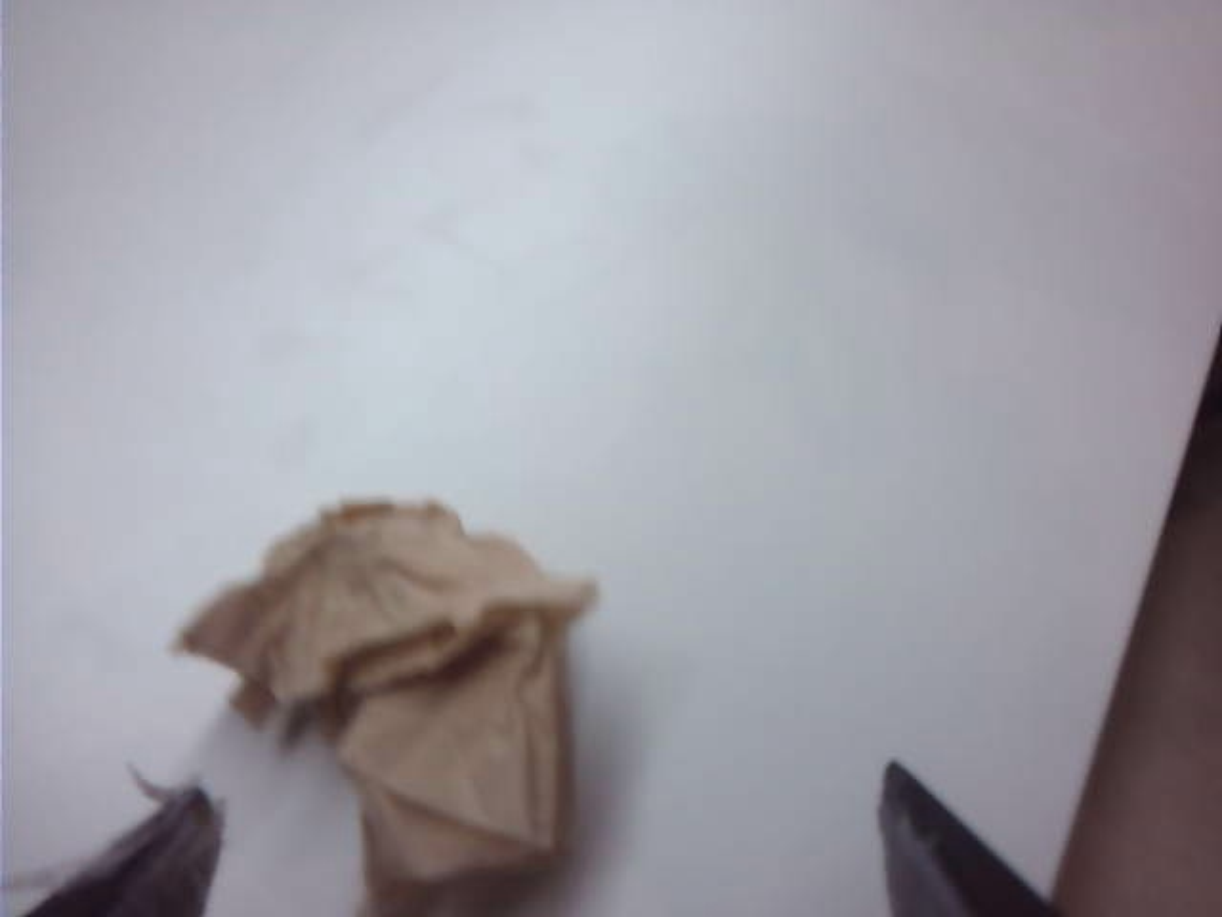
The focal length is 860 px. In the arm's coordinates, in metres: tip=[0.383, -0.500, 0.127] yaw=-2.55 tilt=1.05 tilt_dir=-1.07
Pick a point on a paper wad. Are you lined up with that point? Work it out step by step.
Paper wad: pixel (405, 629)
Spot straight below the gripper: (515, 861)
Offset right in the picture ≈ -0.022 m
Offset up in the picture ≈ 0.034 m
Picture right, in the arm's axes = (cos(yaw), sin(yaw)) = (cos(-2.55), sin(-2.55)) = (-0.830, -0.558)
Picture up, in the arm's axes = (-sin(yaw), cos(yaw)) = (0.558, -0.830)
Move = offset right × picture right + offset up × picture up = -0.022 × (-0.830, -0.558) + 0.034 × (0.558, -0.830) = (0.037, -0.016) m
Goal = tip + move = (0.383, -0.500) + (0.037, -0.016) = (0.420, -0.516) m
Distance to move = √(0.037² + (-0.016)²) = 0.040 m
Lined up (within 0.02 m)? 0.040 ≥ 0.02, so no
